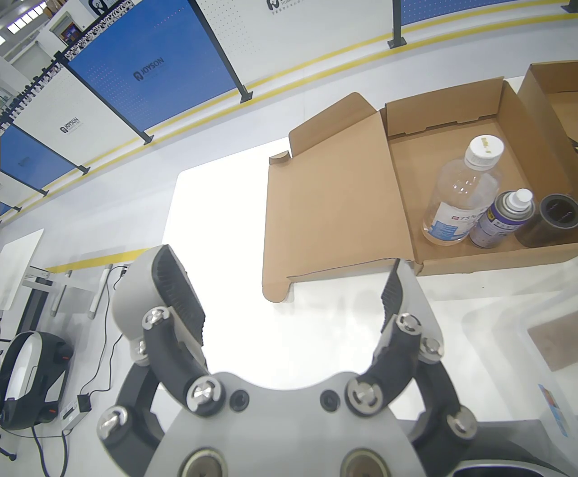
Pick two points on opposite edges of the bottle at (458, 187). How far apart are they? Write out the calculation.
Physical span ≈ 6.2 cm
Endpoints: (437, 180), (493, 200)
Span in pixels = √((493 - 437)² + (200 - 180)²) = 59 px
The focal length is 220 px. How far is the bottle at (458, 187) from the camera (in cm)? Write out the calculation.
Depth = focal length · physical span / span in pixels = 220 · 6.2 / 59 = 23.1 cm
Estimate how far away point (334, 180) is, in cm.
41.5
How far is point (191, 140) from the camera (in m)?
2.29
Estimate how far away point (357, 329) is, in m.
0.34
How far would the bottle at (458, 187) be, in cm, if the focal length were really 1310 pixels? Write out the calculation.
Depth = focal length · physical span / span in pixels = 1310 · 6.2 / 59 = 137.7 cm
